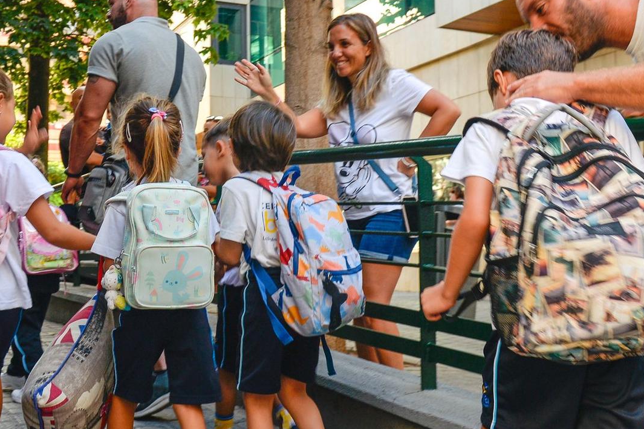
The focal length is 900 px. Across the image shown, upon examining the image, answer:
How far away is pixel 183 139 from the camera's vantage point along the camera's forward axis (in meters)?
4.45

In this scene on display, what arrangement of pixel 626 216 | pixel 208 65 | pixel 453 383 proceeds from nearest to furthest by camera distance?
1. pixel 626 216
2. pixel 453 383
3. pixel 208 65

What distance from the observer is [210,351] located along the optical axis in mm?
3575

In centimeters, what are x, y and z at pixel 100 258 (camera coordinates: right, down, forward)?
(-100, 20, 398)

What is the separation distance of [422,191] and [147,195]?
1.41 meters

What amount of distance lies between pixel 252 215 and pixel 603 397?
1.63 m

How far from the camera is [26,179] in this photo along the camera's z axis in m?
3.40

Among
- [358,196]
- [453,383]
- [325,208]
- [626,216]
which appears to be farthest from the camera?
[453,383]

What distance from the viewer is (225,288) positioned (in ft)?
13.7

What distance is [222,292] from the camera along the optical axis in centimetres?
427

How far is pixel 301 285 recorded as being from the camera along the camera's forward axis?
346cm

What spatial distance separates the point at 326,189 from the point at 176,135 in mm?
2947

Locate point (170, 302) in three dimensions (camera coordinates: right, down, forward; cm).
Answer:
(-58, 34, 339)

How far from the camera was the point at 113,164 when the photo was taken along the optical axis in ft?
14.5

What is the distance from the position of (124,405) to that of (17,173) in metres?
1.02

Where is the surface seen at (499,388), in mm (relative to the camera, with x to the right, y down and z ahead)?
(535, 524, 2728)

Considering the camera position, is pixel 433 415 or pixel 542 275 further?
pixel 433 415

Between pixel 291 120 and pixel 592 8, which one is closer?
pixel 592 8

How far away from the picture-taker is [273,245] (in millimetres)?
3657

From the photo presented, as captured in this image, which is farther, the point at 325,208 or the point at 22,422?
the point at 22,422

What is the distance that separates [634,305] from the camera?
231 cm

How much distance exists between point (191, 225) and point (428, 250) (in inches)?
48.5

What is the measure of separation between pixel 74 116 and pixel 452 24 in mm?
11951
